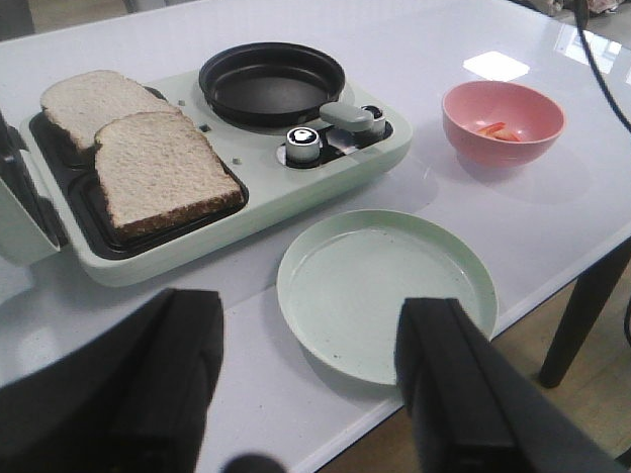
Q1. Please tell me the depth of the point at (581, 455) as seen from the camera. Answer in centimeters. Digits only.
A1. 6.9

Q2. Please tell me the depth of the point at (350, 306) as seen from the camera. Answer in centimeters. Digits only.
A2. 42.9

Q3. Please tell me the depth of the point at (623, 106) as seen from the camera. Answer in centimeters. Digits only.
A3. 68.2

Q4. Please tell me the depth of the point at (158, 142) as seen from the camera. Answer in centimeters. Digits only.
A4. 46.5

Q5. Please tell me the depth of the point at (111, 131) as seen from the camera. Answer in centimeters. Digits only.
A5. 46.4

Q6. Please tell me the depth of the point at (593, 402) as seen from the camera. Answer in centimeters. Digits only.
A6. 123.8

